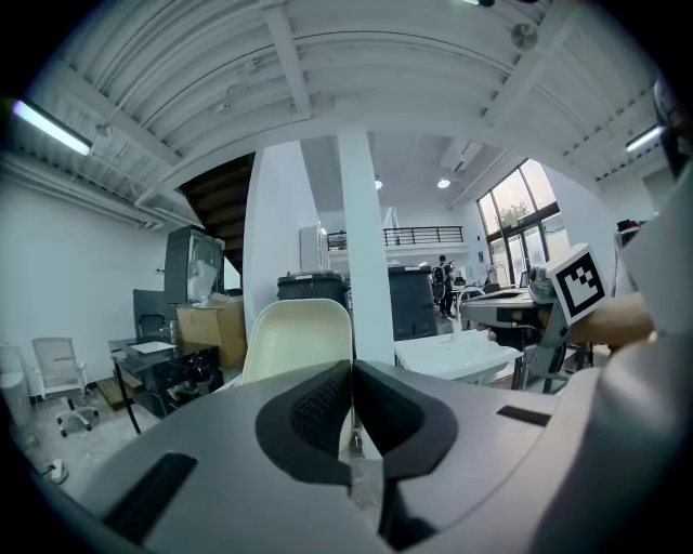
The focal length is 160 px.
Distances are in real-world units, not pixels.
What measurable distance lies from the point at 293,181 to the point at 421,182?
17.498 ft

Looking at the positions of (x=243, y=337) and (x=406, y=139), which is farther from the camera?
(x=406, y=139)

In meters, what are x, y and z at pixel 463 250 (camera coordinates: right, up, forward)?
(4.573, 1.099, 5.688)

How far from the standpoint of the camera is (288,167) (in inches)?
77.49

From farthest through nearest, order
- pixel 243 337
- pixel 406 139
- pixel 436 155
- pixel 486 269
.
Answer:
pixel 486 269 → pixel 436 155 → pixel 406 139 → pixel 243 337

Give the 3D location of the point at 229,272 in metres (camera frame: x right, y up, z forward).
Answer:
(-2.103, 0.103, 2.496)

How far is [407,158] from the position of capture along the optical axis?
441.9 centimetres

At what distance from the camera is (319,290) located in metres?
1.236

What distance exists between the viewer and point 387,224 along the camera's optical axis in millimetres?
5987

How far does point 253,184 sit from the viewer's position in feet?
4.152

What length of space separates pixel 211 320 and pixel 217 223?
197.4 centimetres

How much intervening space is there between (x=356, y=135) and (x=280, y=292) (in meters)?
1.351

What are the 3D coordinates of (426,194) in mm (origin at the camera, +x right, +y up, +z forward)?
(3065, 3343, 5742)

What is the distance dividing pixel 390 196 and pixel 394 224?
44.98 inches

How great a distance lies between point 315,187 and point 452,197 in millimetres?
5419

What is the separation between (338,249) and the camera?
606.0 centimetres

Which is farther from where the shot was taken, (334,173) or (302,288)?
(334,173)

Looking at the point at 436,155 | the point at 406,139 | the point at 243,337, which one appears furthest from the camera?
the point at 436,155

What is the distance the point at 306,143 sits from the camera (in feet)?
11.095

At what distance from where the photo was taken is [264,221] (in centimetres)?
138.4

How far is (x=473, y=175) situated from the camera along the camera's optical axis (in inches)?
175.38

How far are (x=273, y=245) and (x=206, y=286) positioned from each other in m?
0.955

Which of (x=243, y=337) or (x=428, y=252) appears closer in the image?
(x=243, y=337)
